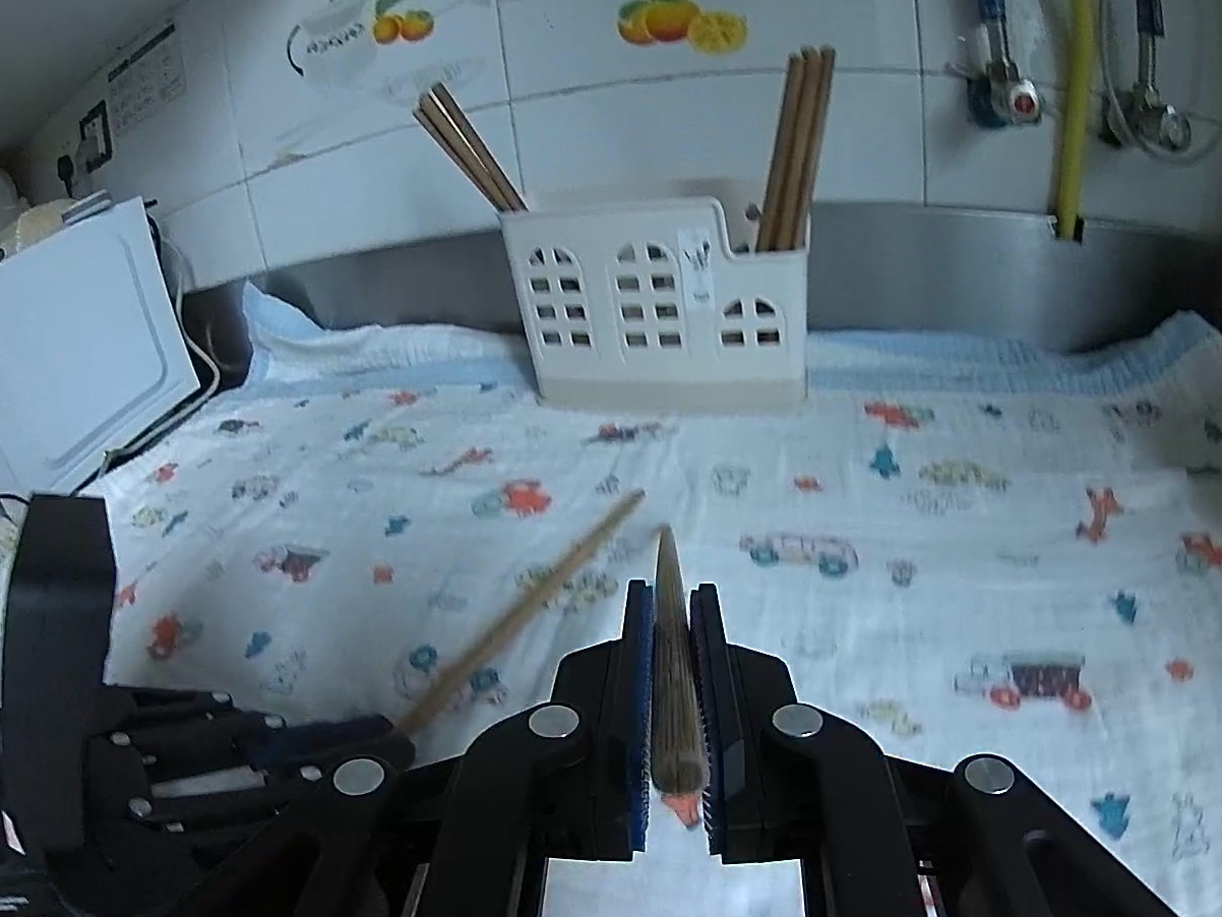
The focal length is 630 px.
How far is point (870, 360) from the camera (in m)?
0.455
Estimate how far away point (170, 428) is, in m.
0.531
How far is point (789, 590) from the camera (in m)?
0.267
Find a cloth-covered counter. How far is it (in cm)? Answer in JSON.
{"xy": [1022, 567], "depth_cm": 25.4}
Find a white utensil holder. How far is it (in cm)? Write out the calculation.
Location: (656, 303)
Edges: (518, 302), (806, 302)
Size in pixels = 806 - 518 = 288 px
Actual size: about 18.8 cm
Distance from the camera = focal length * actual size / size in pixels = 630 * 18.8 / 288 = 41.1 cm
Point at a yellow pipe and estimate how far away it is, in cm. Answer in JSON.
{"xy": [1081, 8], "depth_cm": 29.8}
